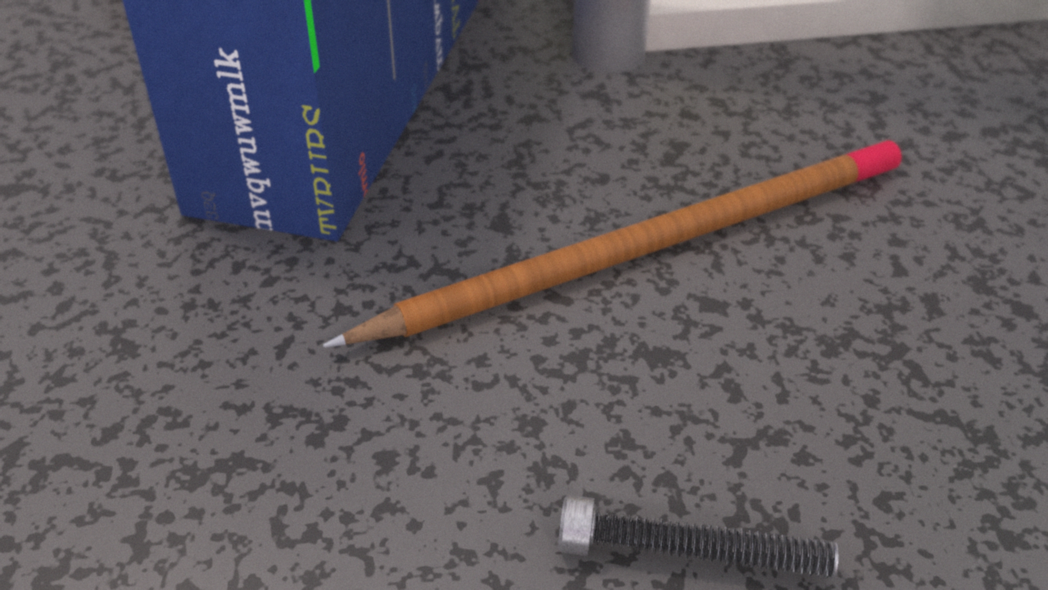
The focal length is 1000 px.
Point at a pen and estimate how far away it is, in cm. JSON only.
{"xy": [620, 246], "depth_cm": 21.5}
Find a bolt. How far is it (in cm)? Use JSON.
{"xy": [693, 540], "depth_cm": 16.1}
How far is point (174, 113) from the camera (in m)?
0.21
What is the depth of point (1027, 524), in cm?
17.1
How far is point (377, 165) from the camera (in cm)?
24.0
